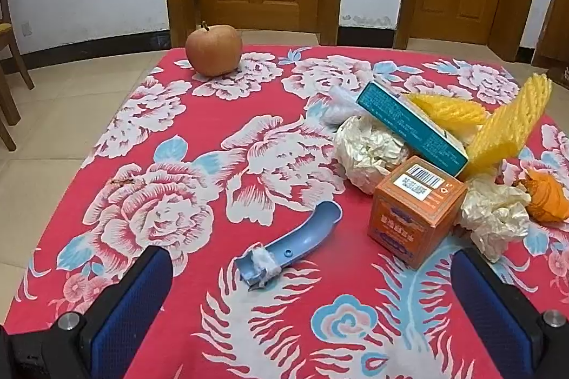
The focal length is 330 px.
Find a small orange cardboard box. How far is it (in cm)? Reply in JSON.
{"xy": [415, 204], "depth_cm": 18.3}
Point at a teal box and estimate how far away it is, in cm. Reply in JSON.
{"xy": [433, 143], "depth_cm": 21.8}
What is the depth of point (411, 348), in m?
0.16
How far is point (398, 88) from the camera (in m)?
0.40
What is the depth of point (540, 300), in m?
0.18
